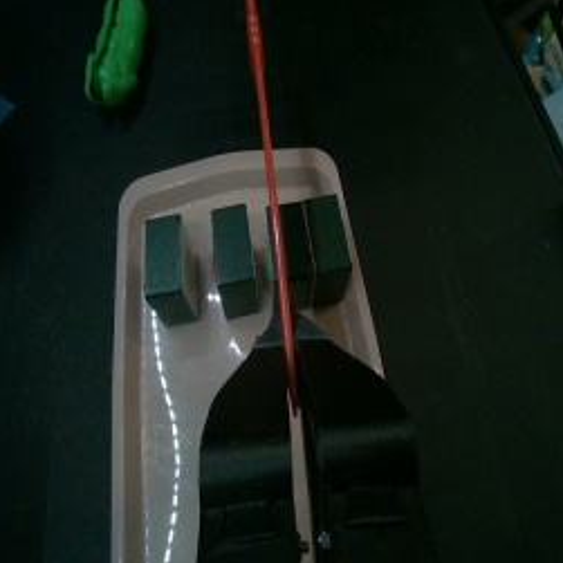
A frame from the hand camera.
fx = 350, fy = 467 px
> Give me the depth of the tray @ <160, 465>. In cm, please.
Approx. 20 cm.
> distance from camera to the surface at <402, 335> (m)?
Approx. 0.22 m.
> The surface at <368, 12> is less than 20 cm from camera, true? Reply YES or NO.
NO.
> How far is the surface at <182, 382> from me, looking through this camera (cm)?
Approx. 21 cm.
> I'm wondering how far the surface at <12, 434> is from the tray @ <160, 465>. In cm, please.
Approx. 9 cm.
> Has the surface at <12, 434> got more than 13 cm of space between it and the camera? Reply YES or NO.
YES.
